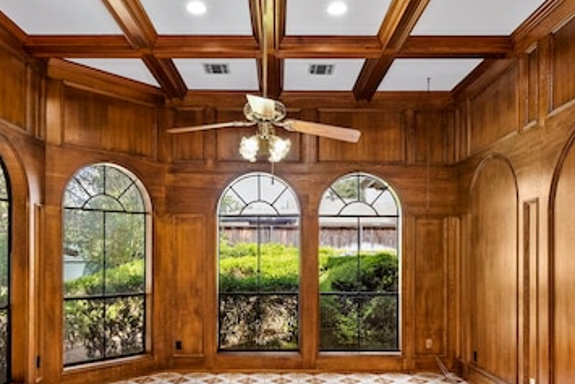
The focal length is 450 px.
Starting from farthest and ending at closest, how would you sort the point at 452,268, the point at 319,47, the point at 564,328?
1. the point at 452,268
2. the point at 319,47
3. the point at 564,328

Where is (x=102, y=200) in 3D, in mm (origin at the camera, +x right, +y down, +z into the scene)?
(-2281, 123, 5501)

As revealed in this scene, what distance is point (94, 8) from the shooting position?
13.4ft

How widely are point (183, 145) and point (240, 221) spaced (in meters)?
1.26

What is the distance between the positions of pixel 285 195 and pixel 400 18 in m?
2.80

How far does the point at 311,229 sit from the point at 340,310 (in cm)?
127

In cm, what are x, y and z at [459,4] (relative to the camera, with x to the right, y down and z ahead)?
(142, -153, 399)

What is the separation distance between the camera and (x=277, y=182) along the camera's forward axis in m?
6.12

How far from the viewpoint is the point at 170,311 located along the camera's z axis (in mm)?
5680

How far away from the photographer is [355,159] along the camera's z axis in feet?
19.8

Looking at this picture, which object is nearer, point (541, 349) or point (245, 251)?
point (541, 349)

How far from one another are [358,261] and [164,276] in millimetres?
2663

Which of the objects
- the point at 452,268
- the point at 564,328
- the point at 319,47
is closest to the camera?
the point at 564,328

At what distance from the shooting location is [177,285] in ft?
18.9

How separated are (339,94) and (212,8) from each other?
7.84ft

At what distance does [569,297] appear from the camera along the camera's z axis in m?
3.63

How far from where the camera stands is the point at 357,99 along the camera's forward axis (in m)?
6.01

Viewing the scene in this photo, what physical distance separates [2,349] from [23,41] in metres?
3.09

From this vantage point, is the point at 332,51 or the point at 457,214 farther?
the point at 457,214

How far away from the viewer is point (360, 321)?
6088mm

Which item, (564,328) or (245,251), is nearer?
(564,328)

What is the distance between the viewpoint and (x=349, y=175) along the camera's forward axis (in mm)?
6057

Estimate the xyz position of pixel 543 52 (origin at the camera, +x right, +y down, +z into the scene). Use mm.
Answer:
(2259, -1200, 4209)
